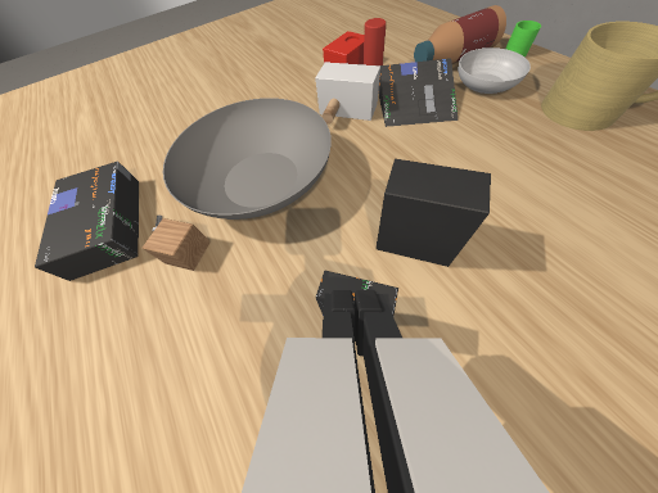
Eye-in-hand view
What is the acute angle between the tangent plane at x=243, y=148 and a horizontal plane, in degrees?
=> 34
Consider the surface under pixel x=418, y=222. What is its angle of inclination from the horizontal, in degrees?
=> 90
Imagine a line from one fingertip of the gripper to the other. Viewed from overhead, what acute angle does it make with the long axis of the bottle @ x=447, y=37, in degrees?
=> 28
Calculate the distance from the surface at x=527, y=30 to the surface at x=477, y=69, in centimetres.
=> 8.2
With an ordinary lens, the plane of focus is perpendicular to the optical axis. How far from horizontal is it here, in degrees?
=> 30
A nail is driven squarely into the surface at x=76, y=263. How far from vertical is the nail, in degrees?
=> 90
